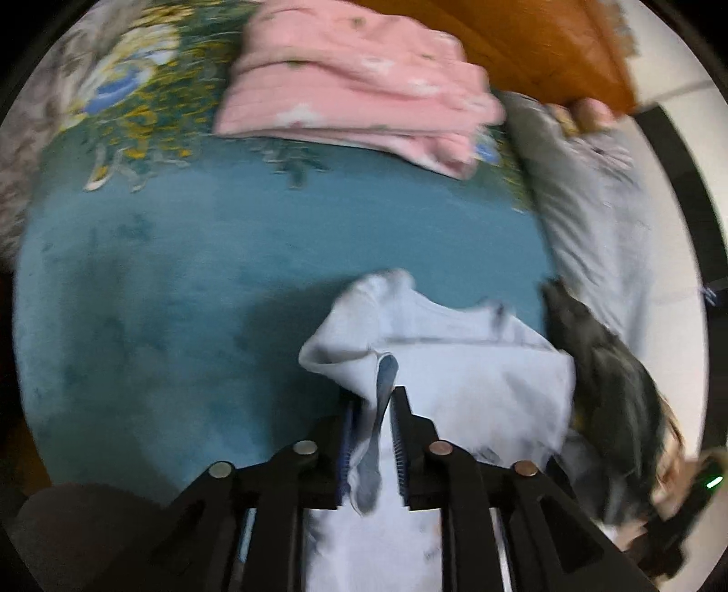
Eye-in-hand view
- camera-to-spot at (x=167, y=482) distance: 114 millimeters
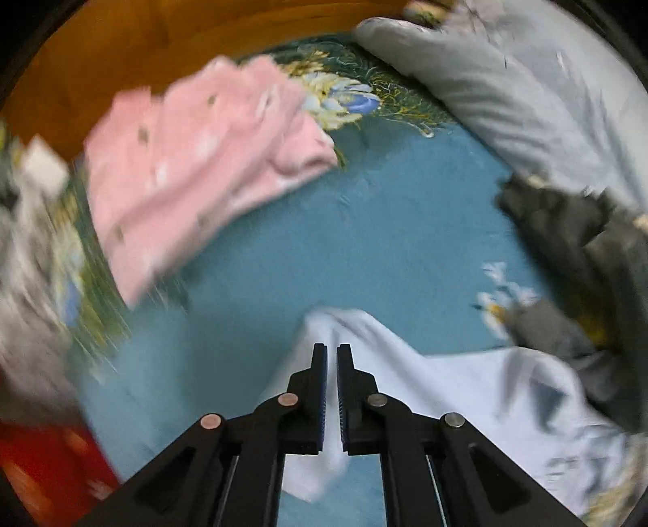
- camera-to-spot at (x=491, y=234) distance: 259 millimeters
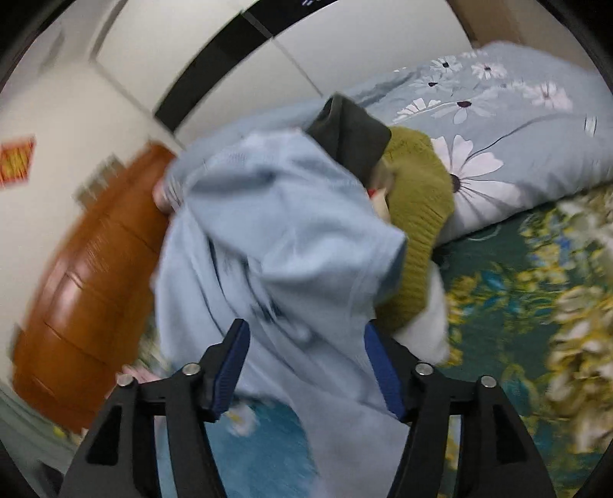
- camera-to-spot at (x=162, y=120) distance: 1394 millimeters
